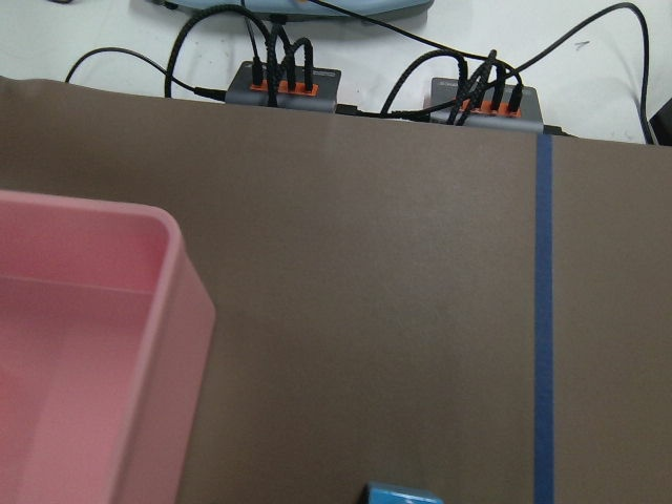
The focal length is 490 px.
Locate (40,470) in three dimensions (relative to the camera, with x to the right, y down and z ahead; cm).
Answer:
(-14.0, 10.4, 22.8)

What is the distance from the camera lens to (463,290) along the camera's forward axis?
0.26m

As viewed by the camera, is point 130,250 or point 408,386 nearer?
point 130,250

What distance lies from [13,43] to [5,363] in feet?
1.15

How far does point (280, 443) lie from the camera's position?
235 millimetres

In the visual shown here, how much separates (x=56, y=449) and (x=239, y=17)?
1.289 feet

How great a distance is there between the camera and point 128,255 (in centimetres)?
22.3

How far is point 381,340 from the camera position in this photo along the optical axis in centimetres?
25.3

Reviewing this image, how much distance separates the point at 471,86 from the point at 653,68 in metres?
0.20

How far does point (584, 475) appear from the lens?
0.23m

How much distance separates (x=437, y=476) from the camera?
230 mm

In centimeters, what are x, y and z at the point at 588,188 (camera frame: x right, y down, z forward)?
(14.7, -3.6, 28.4)

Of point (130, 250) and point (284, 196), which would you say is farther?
point (284, 196)

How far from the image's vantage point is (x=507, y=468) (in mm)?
232

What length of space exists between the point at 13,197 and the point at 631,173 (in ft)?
1.04

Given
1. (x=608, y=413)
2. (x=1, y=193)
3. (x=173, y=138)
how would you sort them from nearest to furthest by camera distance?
(x=1, y=193) < (x=608, y=413) < (x=173, y=138)

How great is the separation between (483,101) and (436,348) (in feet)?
0.72

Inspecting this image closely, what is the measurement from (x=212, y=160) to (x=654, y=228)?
0.850ft

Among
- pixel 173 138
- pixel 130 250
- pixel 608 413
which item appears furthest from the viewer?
pixel 173 138

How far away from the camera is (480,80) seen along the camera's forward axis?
1.220 feet

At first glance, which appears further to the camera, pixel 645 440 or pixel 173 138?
pixel 173 138

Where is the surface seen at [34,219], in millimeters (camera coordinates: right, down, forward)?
(-126, -13, 202)

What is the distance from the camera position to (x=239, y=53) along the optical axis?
44.5cm
